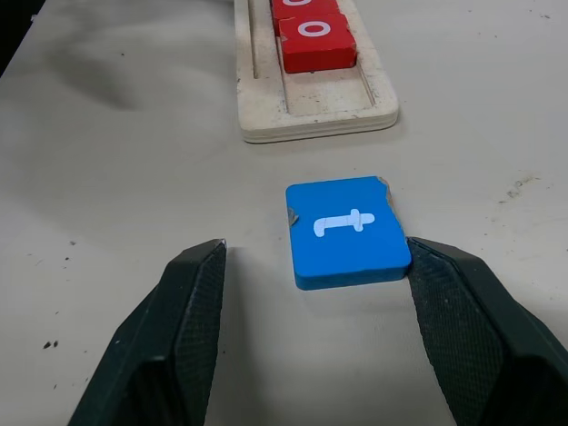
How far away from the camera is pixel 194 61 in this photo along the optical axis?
0.16m

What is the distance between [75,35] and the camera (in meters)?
0.18

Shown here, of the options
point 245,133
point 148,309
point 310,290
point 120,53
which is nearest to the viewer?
point 148,309

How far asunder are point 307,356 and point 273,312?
0.046ft

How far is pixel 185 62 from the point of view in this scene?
0.16 m

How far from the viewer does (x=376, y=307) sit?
0.09m

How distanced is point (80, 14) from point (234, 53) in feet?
0.33

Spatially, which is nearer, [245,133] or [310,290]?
[310,290]

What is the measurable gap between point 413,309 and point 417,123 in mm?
70

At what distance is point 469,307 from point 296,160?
0.239 feet

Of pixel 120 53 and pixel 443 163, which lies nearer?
pixel 443 163

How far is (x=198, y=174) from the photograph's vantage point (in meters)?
0.12

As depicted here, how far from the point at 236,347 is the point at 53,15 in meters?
0.21

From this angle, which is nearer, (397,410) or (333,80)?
(397,410)

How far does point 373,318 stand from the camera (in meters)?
0.09

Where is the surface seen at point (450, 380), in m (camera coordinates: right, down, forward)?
(0.036, 0.036, 0.078)

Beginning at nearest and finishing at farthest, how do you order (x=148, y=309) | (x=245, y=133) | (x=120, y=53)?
1. (x=148, y=309)
2. (x=245, y=133)
3. (x=120, y=53)

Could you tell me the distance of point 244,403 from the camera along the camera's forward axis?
82 millimetres

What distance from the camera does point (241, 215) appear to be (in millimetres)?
113

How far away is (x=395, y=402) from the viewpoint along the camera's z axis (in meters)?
0.08

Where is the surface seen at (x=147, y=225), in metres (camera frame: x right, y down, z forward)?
(-0.043, 0.004, 0.113)

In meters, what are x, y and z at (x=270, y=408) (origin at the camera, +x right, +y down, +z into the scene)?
(-0.003, 0.045, 0.082)

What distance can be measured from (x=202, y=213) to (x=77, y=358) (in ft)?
0.17
